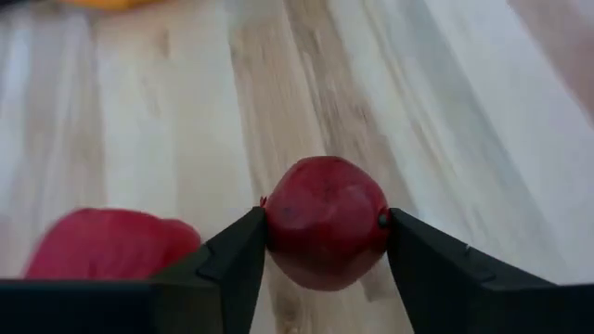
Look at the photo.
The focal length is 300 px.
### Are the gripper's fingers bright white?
No, the gripper's fingers are black.

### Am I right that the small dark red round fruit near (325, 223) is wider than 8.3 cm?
No.

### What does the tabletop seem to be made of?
Wood or wood-look laminate

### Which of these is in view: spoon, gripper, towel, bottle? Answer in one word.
Gripper

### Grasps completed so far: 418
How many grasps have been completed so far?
So far, 418 grasps have been completed.

